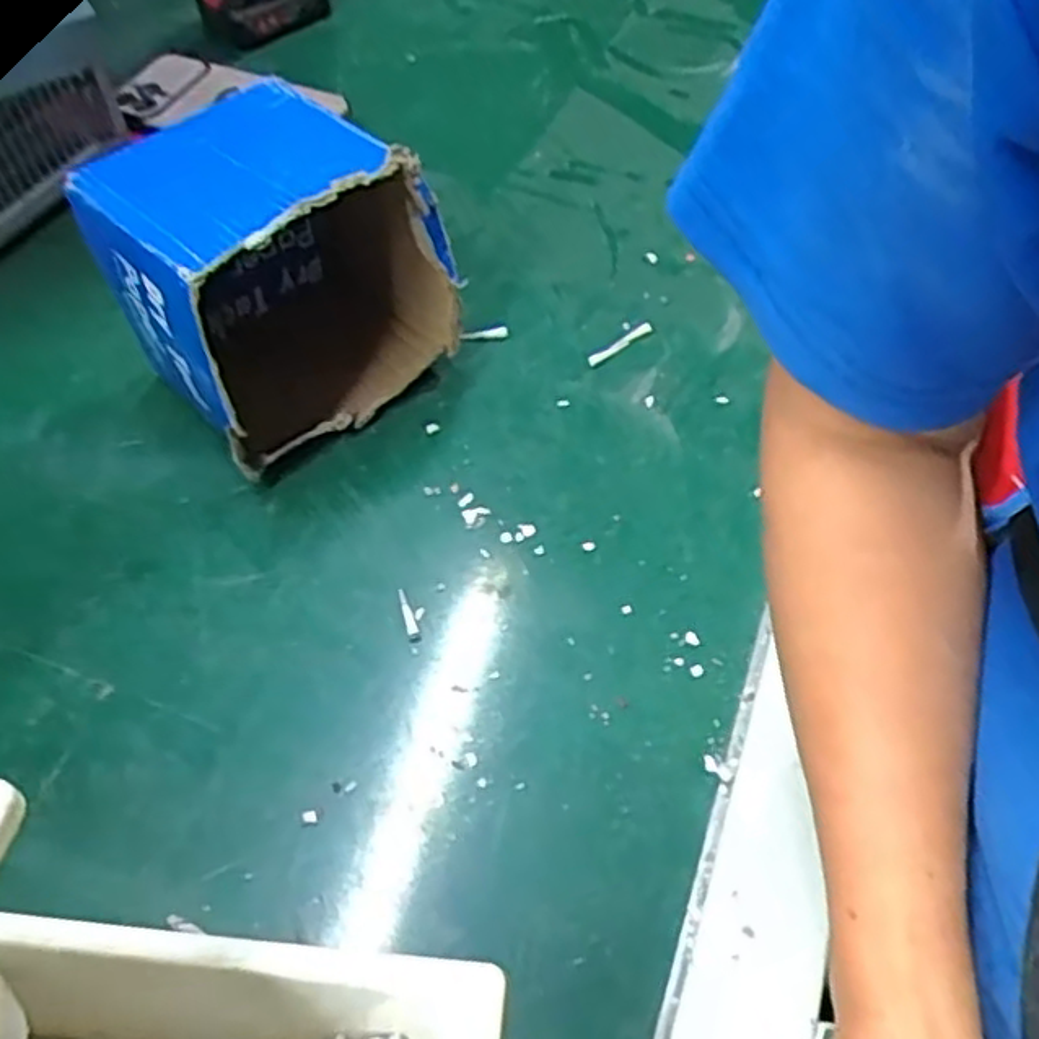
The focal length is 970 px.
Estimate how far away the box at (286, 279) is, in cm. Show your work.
Edges: (205, 107), (362, 426)
Real size ≈ 18.5 cm
Apparent size = √((362 − 205)² + (426 − 107)²) = 356 px
Depth = focal length × real size ÷ apparent size = 970 × 18.5 ÷ 356 = 50.4 cm
